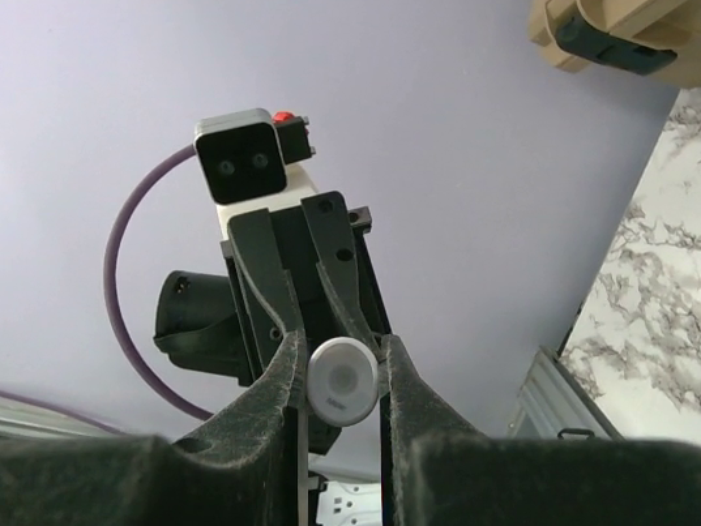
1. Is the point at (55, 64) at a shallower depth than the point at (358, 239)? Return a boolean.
False
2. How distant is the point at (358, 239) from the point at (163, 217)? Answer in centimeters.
48.3
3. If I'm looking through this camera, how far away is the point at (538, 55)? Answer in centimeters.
63.5
